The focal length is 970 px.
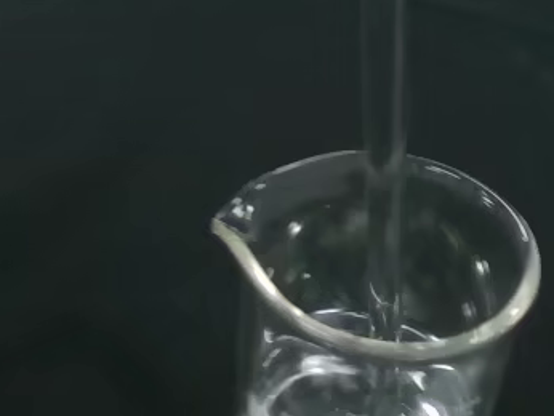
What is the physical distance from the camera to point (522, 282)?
0.744 ft

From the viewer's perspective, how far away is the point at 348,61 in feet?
1.558

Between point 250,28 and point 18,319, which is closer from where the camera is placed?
point 18,319

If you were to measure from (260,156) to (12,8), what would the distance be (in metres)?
0.176

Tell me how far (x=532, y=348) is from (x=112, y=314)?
0.472ft

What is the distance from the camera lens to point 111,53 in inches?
18.51

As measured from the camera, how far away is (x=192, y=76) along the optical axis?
45.9 centimetres

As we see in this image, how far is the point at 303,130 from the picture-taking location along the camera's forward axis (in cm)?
43.0

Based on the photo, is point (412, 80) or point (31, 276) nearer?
point (31, 276)

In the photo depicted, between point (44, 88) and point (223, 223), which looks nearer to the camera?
point (223, 223)

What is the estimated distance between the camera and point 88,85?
0.449 metres

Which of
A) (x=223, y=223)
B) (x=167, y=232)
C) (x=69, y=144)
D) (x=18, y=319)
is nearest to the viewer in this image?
(x=223, y=223)

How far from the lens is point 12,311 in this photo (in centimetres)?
34.1

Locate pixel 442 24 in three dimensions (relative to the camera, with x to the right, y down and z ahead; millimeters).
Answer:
(84, -94, 505)

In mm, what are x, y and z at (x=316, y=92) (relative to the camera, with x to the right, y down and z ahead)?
(18, -54, 454)

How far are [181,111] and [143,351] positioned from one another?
14.1 cm

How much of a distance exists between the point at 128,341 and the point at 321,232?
0.099 m

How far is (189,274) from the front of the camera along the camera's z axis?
14.15 inches

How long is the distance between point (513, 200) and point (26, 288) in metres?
0.195

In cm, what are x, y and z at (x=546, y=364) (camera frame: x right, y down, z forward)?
(8.9, 5.2, 33.7)

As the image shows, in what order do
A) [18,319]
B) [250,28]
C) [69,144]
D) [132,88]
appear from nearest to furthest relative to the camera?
[18,319] → [69,144] → [132,88] → [250,28]

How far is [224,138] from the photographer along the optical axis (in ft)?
1.390

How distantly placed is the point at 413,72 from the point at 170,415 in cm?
22.8
